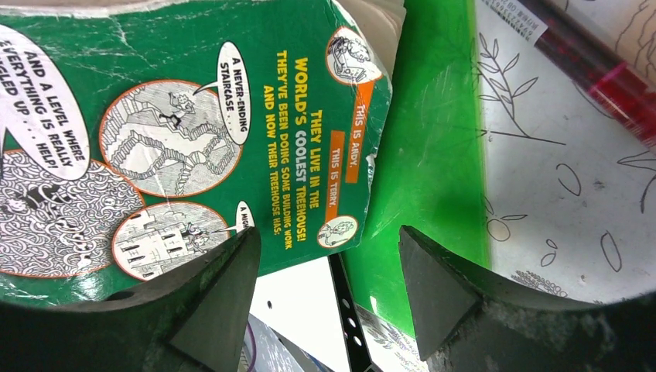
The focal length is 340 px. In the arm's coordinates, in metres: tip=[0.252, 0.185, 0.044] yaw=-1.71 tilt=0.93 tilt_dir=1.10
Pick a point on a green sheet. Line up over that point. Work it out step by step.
Green sheet: at (429, 185)
Spot straight below the gripper: (390, 198)
Offset right in the picture ≈ 0.020 m
Offset up in the picture ≈ 0.018 m
Picture right, in the arm's axes = (cos(yaw), sin(yaw)) = (cos(-1.71), sin(-1.71)) = (-0.139, -0.990)
Picture up, in the arm's axes = (-sin(yaw), cos(yaw)) = (0.990, -0.139)
Move = offset right · picture right + offset up · picture up = 0.020 · (-0.139, -0.990) + 0.018 · (0.990, -0.139) = (0.015, -0.022) m
Goal = tip + move = (0.252, 0.185) + (0.015, -0.022) = (0.267, 0.163) m
Distance to move = √(0.015² + (-0.022)²) = 0.027 m
Lined up to begin with (within 0.02 m)? 0.027 ≥ 0.02, so no
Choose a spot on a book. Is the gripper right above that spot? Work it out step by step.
Book: at (194, 110)
Spot straight below the gripper: (390, 198)
Offset right in the picture ≈ -0.019 m
Offset up in the picture ≈ 0.060 m
Picture right, in the arm's axes = (cos(yaw), sin(yaw)) = (cos(-1.71), sin(-1.71)) = (-0.139, -0.990)
Picture up, in the arm's axes = (-sin(yaw), cos(yaw)) = (0.990, -0.139)
Move = offset right · picture right + offset up · picture up = -0.019 · (-0.139, -0.990) + 0.060 · (0.990, -0.139) = (0.062, 0.010) m
Goal = tip + move = (0.252, 0.185) + (0.062, 0.010) = (0.314, 0.195) m
Distance to move = √(0.062² + 0.010²) = 0.063 m
Lined up (within 0.02 m)? 0.063 ≥ 0.02, so no
